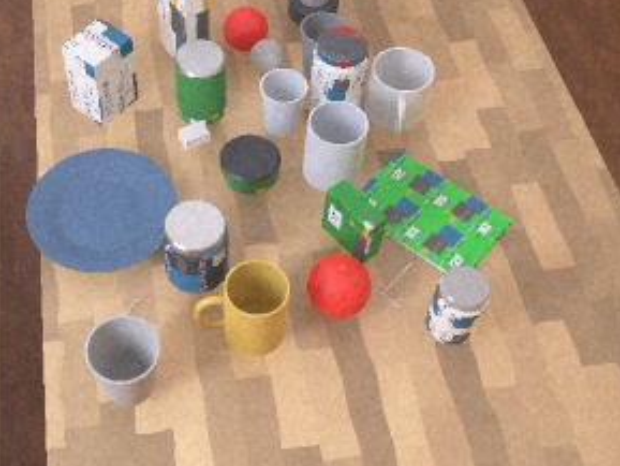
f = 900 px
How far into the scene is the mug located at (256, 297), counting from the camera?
1.14 meters.
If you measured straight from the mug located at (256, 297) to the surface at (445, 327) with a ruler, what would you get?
0.23 meters.
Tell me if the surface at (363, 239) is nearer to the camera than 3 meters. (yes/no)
Yes.
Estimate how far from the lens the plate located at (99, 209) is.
1.21 meters.
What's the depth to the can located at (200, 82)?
1.23 meters.
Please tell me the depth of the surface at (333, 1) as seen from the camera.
1.43 meters.
